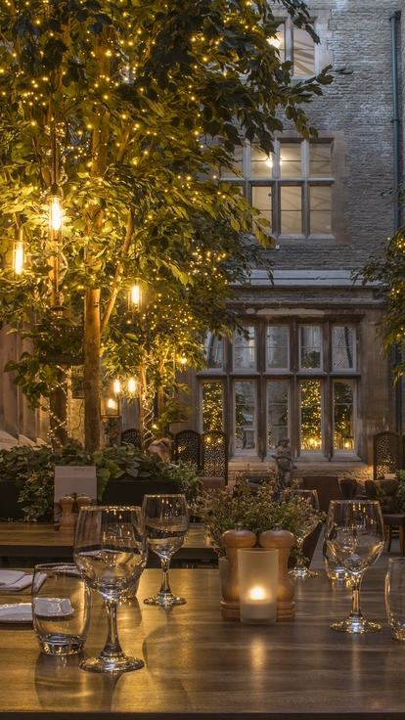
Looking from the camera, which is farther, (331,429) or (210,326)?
(331,429)

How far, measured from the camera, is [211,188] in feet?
20.5

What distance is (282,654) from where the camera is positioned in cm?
162

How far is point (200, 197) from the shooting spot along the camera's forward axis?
6195mm

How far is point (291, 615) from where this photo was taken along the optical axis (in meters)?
2.00

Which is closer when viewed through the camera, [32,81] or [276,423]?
[32,81]

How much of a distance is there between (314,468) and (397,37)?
739 cm

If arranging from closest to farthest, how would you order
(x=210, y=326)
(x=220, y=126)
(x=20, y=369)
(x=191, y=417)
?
(x=220, y=126) → (x=20, y=369) → (x=210, y=326) → (x=191, y=417)

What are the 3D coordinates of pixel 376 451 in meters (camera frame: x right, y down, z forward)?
(2.69, 1.42, 15.95)

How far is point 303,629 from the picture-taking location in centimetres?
187

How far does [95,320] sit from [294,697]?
5.18 metres

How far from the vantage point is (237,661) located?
1566 mm

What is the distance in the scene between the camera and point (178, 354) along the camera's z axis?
36.8 ft

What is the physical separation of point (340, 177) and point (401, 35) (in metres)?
2.63

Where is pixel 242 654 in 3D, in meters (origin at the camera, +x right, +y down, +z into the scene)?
(0.06, 0.46, 1.62)

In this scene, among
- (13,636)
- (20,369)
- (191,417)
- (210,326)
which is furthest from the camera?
(191,417)

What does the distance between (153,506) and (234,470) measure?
45.9ft

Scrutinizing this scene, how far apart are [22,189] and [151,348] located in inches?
217

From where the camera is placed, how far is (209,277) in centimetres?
1112

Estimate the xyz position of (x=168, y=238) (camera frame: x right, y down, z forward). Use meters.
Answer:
(-0.21, -0.74, 6.28)

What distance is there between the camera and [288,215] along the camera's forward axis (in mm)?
17203

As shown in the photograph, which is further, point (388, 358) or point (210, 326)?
point (388, 358)

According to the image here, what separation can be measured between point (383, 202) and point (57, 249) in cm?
1165
